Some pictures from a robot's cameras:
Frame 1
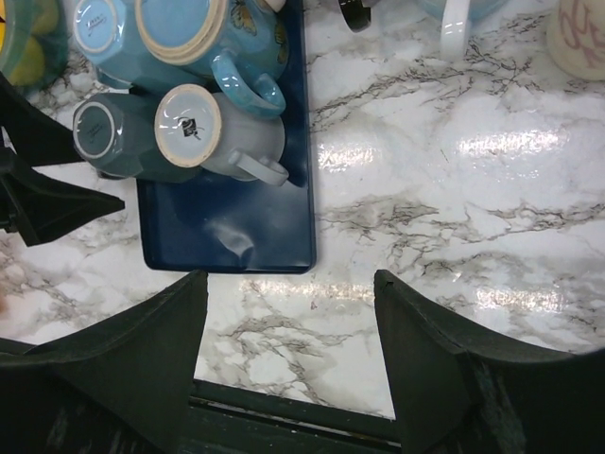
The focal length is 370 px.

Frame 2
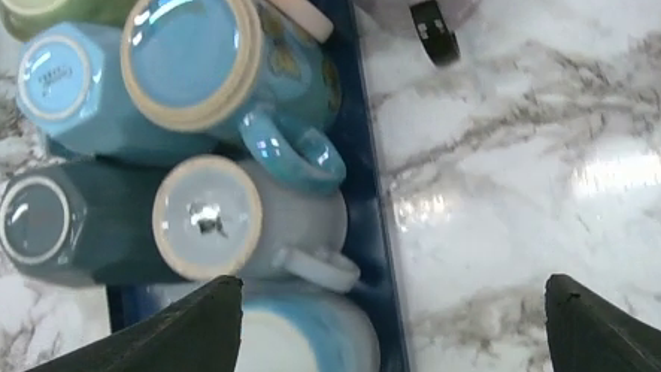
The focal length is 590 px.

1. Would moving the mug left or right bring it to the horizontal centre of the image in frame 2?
Right
